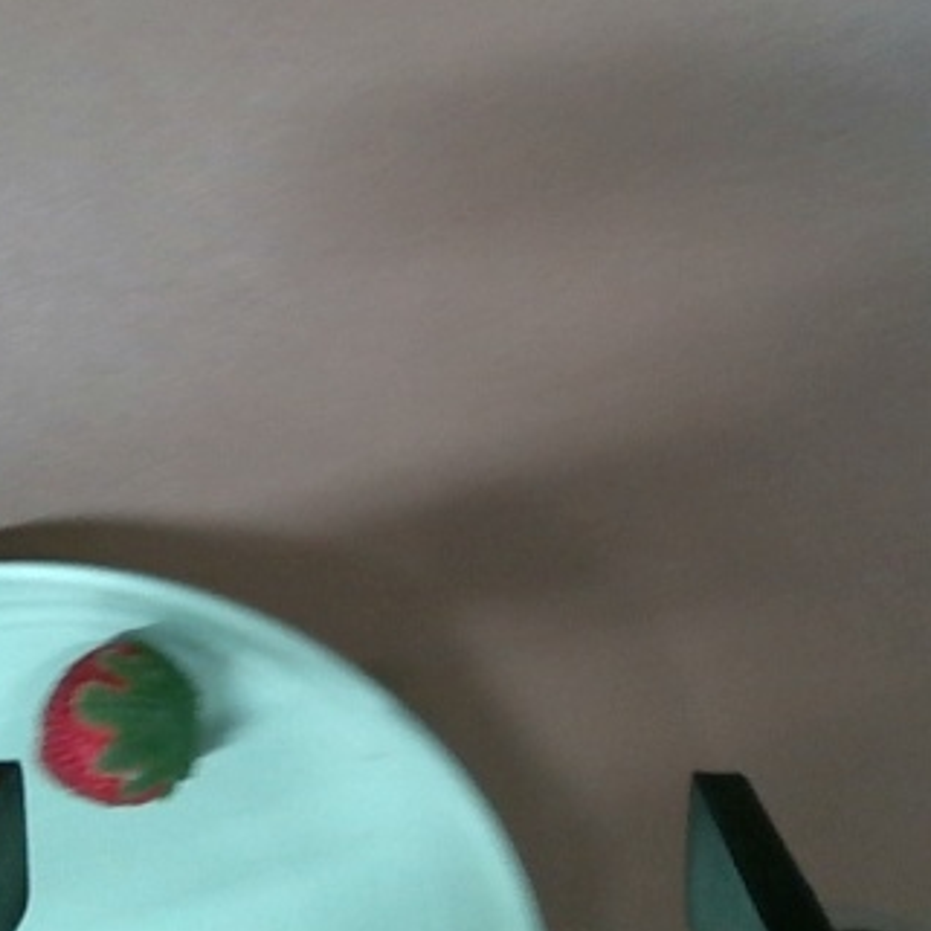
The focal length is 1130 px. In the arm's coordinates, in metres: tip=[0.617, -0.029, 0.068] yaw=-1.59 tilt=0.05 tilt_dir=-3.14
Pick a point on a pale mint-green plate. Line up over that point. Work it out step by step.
Pale mint-green plate: pixel (314, 920)
Where the gripper would land: (374, 706)
Error right in the image ≈ -0.016 m
Error up in the image ≈ -0.058 m
Image right, in the arm's axes = (cos(yaw), sin(yaw)) = (cos(-1.59), sin(-1.59)) = (-0.019, -1.000)
Image up, in the arm's axes = (-sin(yaw), cos(yaw)) = (1.000, -0.019)
Move = error right × image right + error up × image up = -0.016 × (-0.019, -1.000) + (-0.058) × (1.000, -0.019) = (-0.058, 0.017) m
Target = tip + move = (0.617, -0.029) + (-0.058, 0.017) = (0.559, -0.012) m
Length of the move = √((-0.058)² + 0.017²) = 0.060 m
Already lined up (within 0.02 m)? 0.060 ≥ 0.02, so no
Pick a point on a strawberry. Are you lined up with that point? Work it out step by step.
Strawberry: pixel (120, 709)
Where the gripper would land: (374, 706)
Error right in the image ≈ -0.047 m
Error up in the image ≈ 0.001 m
Image right, in the arm's axes = (cos(yaw), sin(yaw)) = (cos(-1.59), sin(-1.59)) = (-0.019, -1.000)
Image up, in the arm's axes = (-sin(yaw), cos(yaw)) = (1.000, -0.019)
Move = error right × image right + error up × image up = -0.047 × (-0.019, -1.000) + 0.001 × (1.000, -0.019) = (0.002, 0.047) m
Target = tip + move = (0.617, -0.029) + (0.002, 0.047) = (0.619, 0.018) m
Length of the move = √(0.002² + 0.047²) = 0.047 m
Lined up (within 0.02 m)? 0.047 ≥ 0.02, so no
